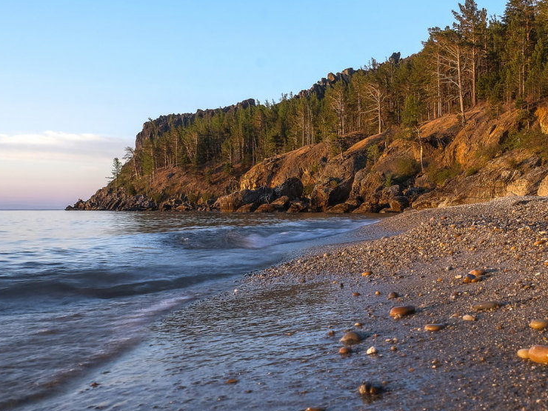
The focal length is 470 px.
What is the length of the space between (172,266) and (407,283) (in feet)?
29.4

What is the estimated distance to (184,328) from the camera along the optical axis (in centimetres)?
752

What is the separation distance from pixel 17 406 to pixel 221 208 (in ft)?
222

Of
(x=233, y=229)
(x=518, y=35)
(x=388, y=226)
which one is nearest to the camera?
(x=388, y=226)

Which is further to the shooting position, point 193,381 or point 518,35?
point 518,35

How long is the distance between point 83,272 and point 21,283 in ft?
5.60

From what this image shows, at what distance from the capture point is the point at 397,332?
571 cm

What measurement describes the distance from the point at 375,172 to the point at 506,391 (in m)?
55.7

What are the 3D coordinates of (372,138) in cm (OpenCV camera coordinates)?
(1510, -1018, 7002)

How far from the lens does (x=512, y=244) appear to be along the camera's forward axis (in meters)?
9.43

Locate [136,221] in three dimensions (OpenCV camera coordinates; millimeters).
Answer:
(-14446, 1740, 52324)

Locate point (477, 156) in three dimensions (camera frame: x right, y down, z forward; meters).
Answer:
(22.24, -5.36, 48.78)

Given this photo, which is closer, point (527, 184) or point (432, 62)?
point (527, 184)

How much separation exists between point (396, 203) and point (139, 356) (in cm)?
4310

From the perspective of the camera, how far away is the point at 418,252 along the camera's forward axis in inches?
454

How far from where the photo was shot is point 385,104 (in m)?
77.5

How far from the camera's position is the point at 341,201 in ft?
196

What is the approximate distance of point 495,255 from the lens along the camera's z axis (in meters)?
9.03

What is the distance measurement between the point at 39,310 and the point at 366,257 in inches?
298

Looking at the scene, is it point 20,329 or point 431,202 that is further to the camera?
point 431,202

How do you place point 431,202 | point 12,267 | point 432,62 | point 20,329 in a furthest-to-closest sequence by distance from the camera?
1. point 432,62
2. point 431,202
3. point 12,267
4. point 20,329

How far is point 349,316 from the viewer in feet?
22.4

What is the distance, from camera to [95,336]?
7615 mm
